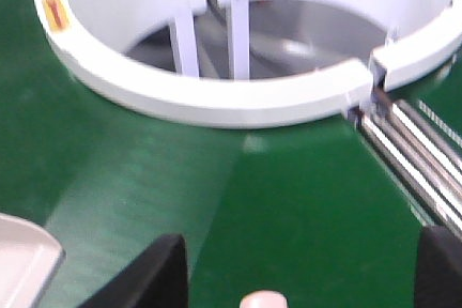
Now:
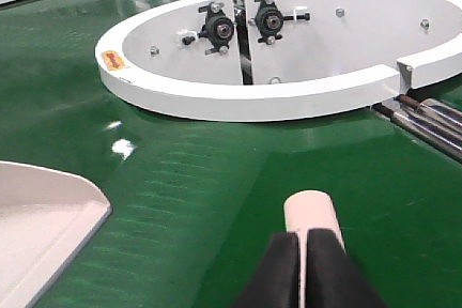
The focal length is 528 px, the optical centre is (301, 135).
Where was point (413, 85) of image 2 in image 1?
[386, 86]
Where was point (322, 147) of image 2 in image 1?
[284, 170]
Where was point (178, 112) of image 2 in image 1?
[131, 104]
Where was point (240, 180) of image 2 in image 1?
[197, 216]
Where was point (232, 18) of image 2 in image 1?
out of view
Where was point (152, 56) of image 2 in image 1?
out of view
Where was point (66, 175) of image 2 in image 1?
[12, 222]
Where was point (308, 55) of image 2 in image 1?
out of view
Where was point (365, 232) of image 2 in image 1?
[317, 305]
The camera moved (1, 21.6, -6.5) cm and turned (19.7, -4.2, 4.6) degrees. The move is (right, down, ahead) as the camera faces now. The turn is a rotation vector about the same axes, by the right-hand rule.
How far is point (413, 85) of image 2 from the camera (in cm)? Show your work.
Same point in image 1: (386, 86)
Lens distortion: small
Without the rotation = (386, 86) rotated by (-19.7, 4.2, -4.6) degrees = (432, 262)
Disparity in y = 262 - 85 = 177 px
Pixels from centre = 262 - 135 = 127 px
Depth = (focal length * move down - pixels from centre * move ahead) / disparity = (528 * 21.6 - 127 * (-6.5)) / 177 = (11404.8 - (-825.5)) / 177 = 12230.3 / 177 = 69.1 cm
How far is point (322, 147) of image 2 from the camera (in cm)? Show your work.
Same point in image 1: (284, 170)
Lens distortion: small
Without the rotation = (284, 170) rotated by (-19.7, 4.2, -4.6) degrees = (334, 364)
Disparity in y = 364 - 147 = 217 px
Pixels from centre = 364 - 135 = 229 px
Depth = (focal length * move down - pixels from centre * move ahead) / disparity = (528 * 21.6 - 229 * (-6.5)) / 217 = (11404.8 - (-1488.5)) / 217 = 12893.3 / 217 = 59.4 cm
